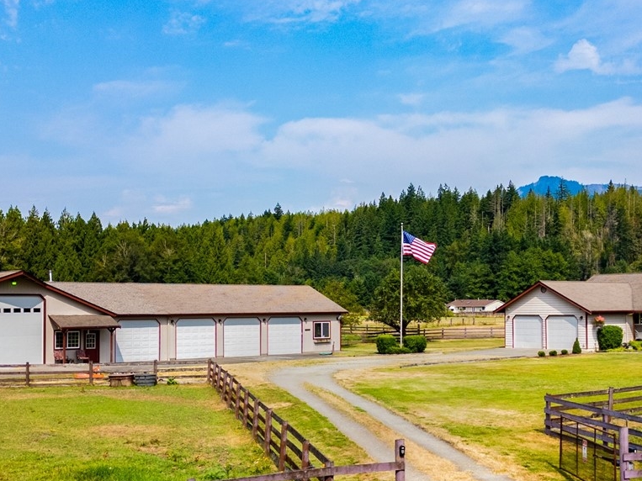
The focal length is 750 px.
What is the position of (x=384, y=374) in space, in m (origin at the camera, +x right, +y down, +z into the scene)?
(3.43, 7.32, 39.60)

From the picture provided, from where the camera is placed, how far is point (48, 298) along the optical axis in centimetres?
4458

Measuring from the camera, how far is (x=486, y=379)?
120 ft

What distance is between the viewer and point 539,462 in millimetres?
18034

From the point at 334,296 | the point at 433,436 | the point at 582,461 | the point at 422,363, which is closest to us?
the point at 582,461

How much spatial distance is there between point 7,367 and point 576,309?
39970 mm

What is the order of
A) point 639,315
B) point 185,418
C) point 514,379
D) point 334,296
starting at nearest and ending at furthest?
1. point 185,418
2. point 514,379
3. point 639,315
4. point 334,296

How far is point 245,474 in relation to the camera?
55.3ft

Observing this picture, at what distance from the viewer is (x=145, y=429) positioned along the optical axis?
23.1 metres

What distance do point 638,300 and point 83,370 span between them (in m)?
44.9

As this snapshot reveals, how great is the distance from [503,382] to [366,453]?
1822cm

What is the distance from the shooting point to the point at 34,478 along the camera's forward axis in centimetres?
1662

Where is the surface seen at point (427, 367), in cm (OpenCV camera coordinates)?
(645, 768, 4394)

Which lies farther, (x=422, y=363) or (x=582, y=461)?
(x=422, y=363)

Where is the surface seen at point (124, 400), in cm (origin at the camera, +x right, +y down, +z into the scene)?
(-782, 651, 3012)

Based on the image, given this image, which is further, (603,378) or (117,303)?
(117,303)

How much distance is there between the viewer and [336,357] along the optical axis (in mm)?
51724

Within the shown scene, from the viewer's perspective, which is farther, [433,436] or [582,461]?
[433,436]

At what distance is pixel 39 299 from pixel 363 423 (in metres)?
26.9

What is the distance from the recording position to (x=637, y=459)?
13.7 m

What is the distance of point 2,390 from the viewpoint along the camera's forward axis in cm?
3421

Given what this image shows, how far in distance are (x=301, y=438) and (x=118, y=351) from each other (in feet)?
115

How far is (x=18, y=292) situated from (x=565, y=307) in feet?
127
